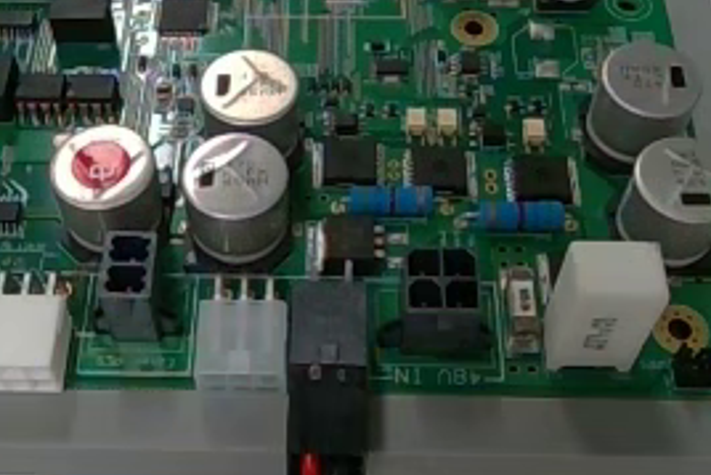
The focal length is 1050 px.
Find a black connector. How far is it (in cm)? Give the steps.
Location: (330, 348)
Edges: (287, 379), (367, 379)
Apparent span = 367 − 287 = 80 px
True span ≈ 1.2 cm
Depth = focal length × true span / apparent span = 1050 × 1.2 / 80 = 15.8 cm
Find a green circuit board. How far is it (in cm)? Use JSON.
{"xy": [489, 83], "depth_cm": 20.6}
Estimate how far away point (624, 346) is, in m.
0.16
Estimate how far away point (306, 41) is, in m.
0.21
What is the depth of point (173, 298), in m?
0.18
